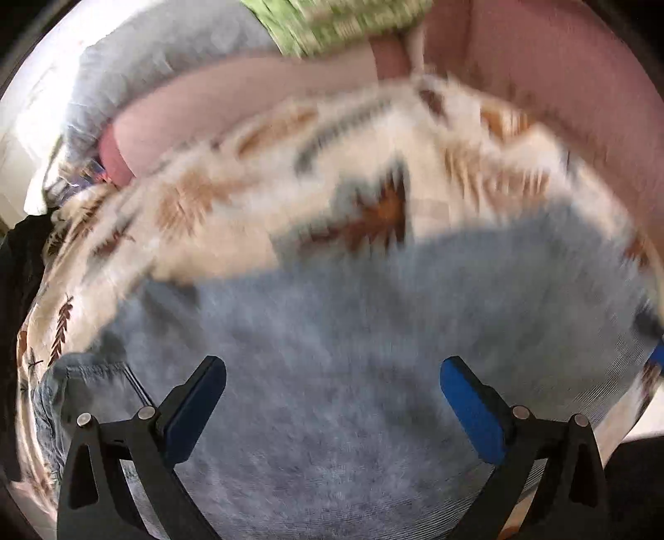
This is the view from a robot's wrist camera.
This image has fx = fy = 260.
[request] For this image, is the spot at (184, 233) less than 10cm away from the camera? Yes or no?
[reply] No
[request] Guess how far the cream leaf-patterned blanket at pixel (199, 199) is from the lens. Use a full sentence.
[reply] From the look of it, the cream leaf-patterned blanket at pixel (199, 199) is 26.7cm from the camera.
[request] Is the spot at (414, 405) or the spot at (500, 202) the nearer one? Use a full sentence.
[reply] Comparing the spot at (414, 405) with the spot at (500, 202), the nearer to the camera is the spot at (414, 405).
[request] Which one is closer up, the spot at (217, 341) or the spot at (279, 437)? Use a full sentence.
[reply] Of the spot at (217, 341) and the spot at (279, 437), the one in front from the camera's view is the spot at (279, 437).
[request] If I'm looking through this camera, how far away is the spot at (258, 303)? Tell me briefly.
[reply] From the lens, the spot at (258, 303) is about 17.3cm away.
